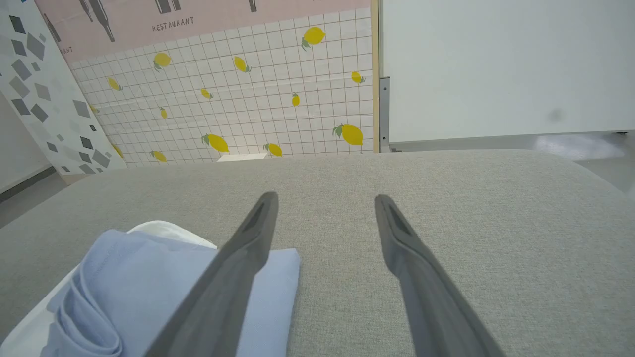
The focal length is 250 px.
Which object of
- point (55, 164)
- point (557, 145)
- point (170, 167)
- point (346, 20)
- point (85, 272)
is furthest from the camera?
point (55, 164)

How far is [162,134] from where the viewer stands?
111.4 cm

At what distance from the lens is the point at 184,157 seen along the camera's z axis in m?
1.139

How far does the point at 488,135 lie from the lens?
1.079 m

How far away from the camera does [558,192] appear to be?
30.4 centimetres

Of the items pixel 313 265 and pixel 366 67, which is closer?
pixel 313 265

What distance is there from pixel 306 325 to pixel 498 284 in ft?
0.580

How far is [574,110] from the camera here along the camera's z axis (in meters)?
0.970

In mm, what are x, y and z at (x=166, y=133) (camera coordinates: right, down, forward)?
(-696, -200, 1107)

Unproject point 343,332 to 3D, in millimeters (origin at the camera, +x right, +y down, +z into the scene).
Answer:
(20, 124, 194)

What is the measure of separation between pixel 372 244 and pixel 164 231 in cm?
25.1

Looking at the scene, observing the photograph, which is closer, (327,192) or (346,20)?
(327,192)

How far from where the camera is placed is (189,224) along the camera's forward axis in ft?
1.106

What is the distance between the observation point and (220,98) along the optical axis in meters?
0.976

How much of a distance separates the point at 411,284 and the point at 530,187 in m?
0.356

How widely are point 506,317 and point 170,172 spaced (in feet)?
1.878

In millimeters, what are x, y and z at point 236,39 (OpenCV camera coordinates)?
(-287, -483, 851)

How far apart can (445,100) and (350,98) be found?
0.441 meters

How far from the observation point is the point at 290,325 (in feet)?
0.672

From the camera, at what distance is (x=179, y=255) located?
0.253 meters

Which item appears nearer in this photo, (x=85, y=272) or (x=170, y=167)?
(x=85, y=272)

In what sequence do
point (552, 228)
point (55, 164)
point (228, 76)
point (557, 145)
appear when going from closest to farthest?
1. point (552, 228)
2. point (228, 76)
3. point (557, 145)
4. point (55, 164)
